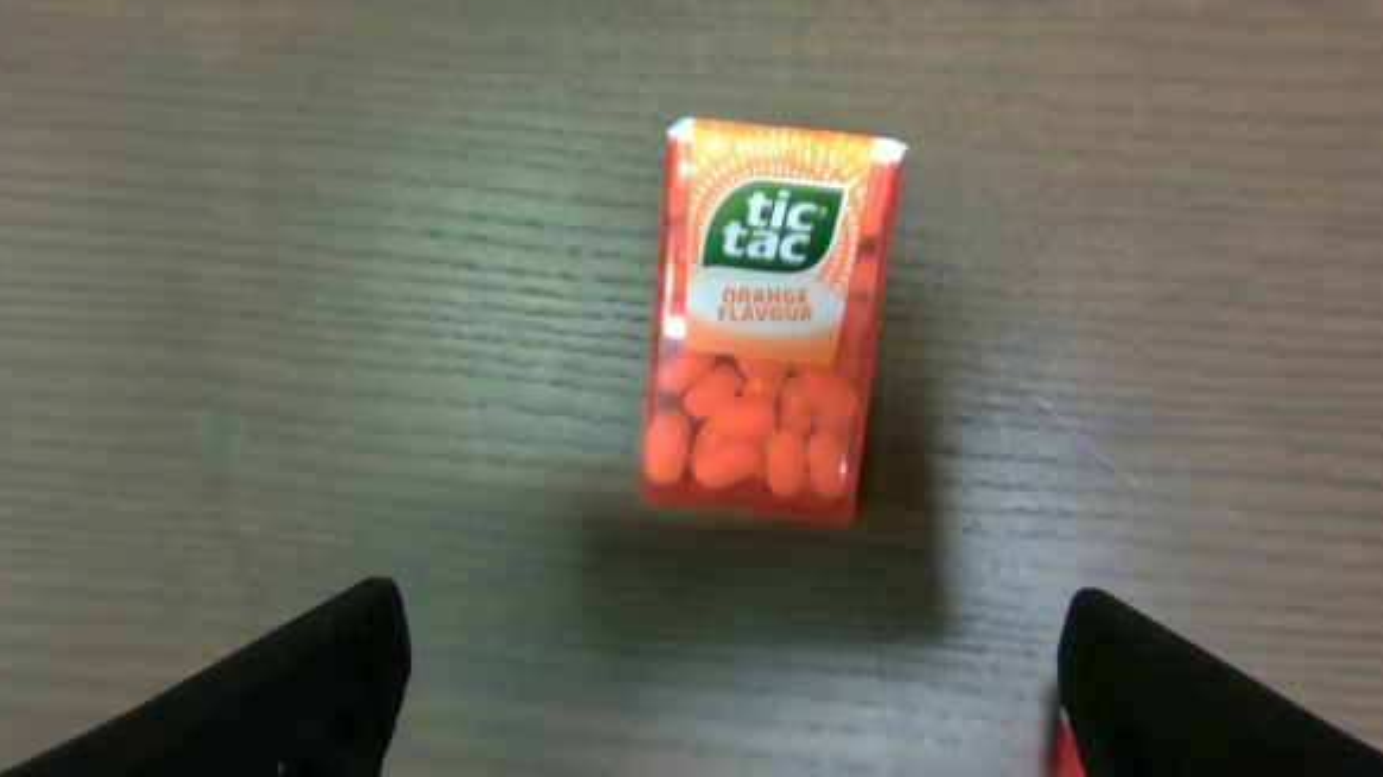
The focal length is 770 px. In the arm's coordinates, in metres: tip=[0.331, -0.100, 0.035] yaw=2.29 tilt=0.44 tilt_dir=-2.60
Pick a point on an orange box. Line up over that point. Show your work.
Orange box: pixel (771, 312)
Spot straight below the gripper: (715, 539)
Gap right in the image ≈ 0.009 m
Gap up in the image ≈ 0.040 m
Image right, in the arm's axes = (cos(yaw), sin(yaw)) = (cos(2.29), sin(2.29)) = (-0.659, 0.752)
Image up, in the arm's axes = (-sin(yaw), cos(yaw)) = (-0.752, -0.659)
Move = gap right * image right + gap up * image up = 0.009 * (-0.659, 0.752) + 0.040 * (-0.752, -0.659) = (-0.036, -0.020) m
Target = tip + move = (0.331, -0.100) + (-0.036, -0.020) = (0.295, -0.120) m
Length of the move = sqrt((-0.036)^2 + (-0.020)^2) = 0.041 m
Lined up before the move (within 0.02 m)? 0.041 >= 0.02, so no
